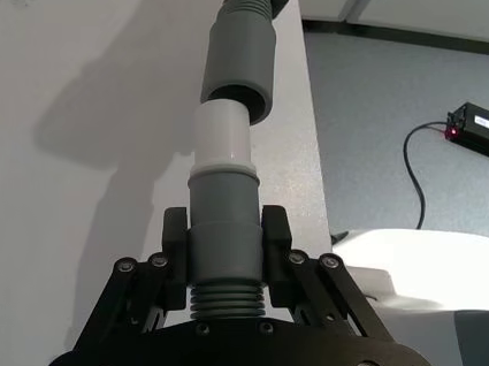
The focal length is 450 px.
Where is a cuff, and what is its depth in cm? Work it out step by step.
Position in the image: (241, 66)
Edges: (207, 55), (274, 65)
Apparent size = √((274 - 207)² + (65 - 55)²) = 68 px
True size ≈ 2.8 cm
Distance = focal length · true size / apparent size = 450 · 2.8 / 68 = 18.5 cm
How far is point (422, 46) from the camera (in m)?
1.422
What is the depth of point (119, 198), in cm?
26.4
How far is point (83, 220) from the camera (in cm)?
25.0
